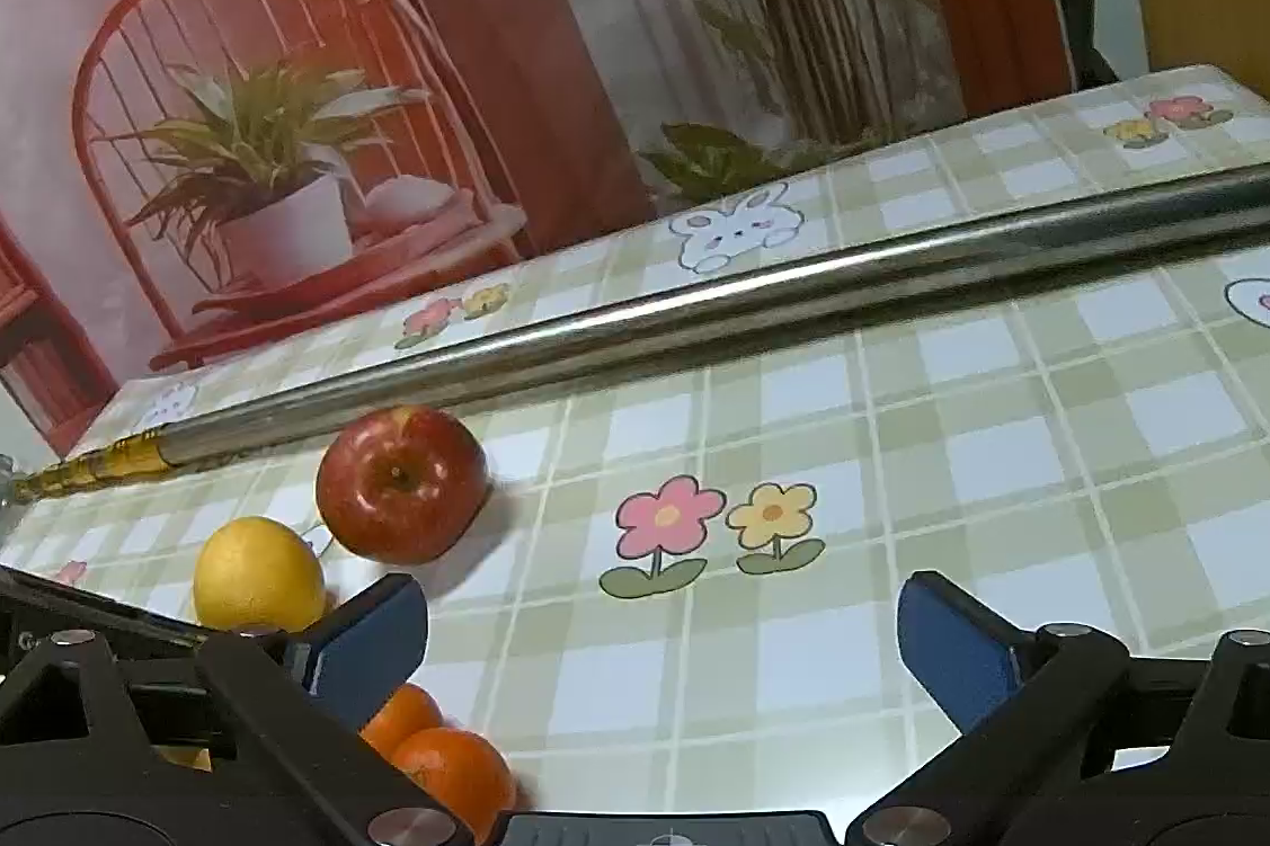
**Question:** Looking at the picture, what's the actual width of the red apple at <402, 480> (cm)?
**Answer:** Roughly 6.1 centimeters.

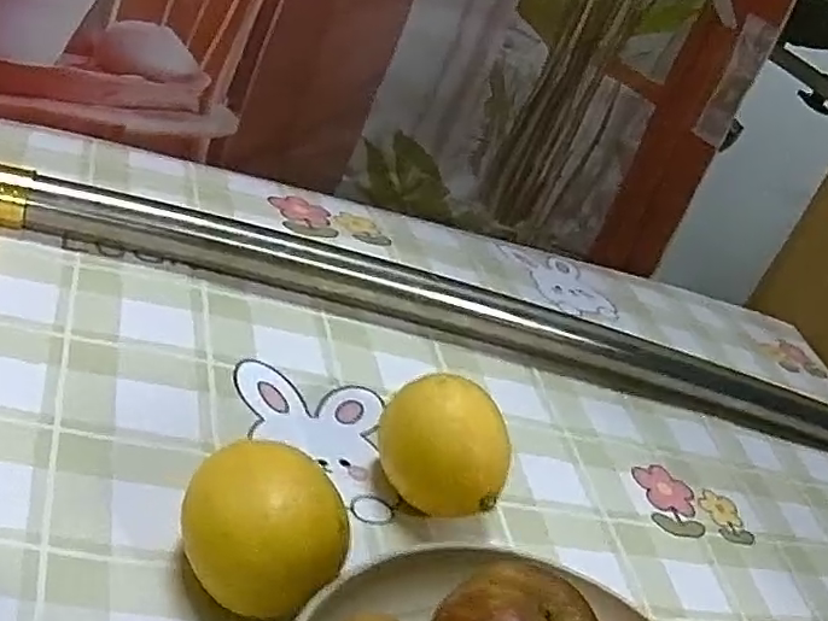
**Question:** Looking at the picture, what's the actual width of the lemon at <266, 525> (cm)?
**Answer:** Roughly 5.2 centimeters.

